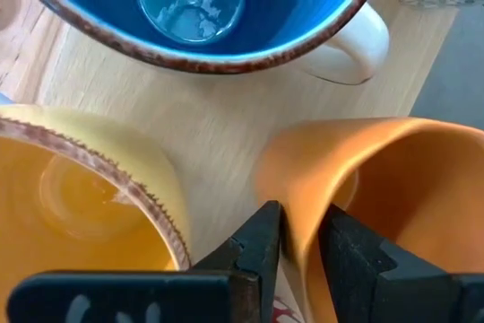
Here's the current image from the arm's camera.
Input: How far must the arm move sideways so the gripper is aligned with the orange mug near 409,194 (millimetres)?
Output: right by 52
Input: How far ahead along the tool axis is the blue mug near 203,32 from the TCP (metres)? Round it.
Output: 0.07
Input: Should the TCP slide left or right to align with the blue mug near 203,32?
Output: left
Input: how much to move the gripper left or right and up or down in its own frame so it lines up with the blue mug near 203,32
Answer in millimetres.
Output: left by 49, up by 68
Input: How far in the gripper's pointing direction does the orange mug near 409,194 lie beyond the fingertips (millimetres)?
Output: 25
